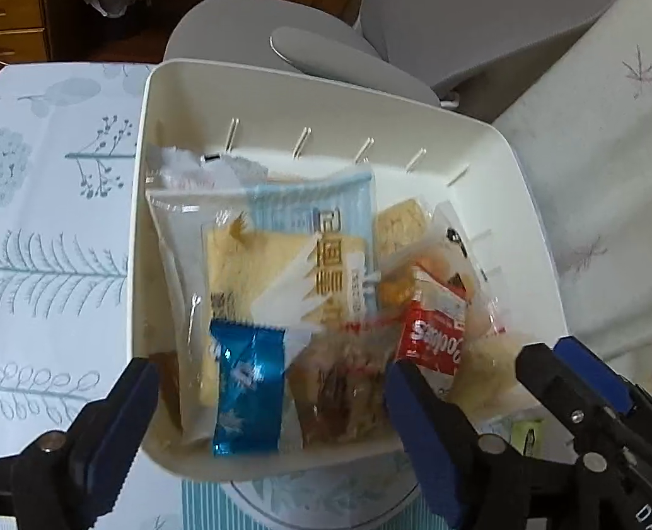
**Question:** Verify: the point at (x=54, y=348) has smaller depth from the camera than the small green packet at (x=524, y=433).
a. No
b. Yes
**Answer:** b.

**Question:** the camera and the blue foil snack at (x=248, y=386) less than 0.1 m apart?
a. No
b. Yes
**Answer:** a.

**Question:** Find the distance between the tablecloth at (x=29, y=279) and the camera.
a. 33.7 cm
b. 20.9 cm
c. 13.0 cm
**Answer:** b.

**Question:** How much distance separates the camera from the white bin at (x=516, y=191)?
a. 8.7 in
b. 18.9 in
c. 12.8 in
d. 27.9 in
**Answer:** c.

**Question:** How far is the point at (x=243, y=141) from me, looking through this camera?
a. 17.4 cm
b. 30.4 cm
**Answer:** b.

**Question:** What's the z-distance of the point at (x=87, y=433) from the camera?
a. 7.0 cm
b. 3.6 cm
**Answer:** a.

